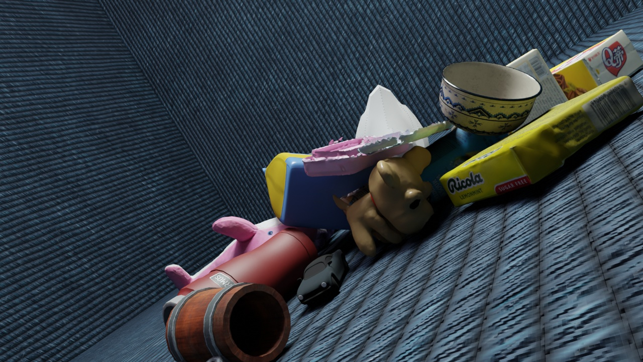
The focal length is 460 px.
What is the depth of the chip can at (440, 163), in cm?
61.2
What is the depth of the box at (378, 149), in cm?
59.3
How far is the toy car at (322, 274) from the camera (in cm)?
51.9
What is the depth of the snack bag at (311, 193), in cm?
73.8
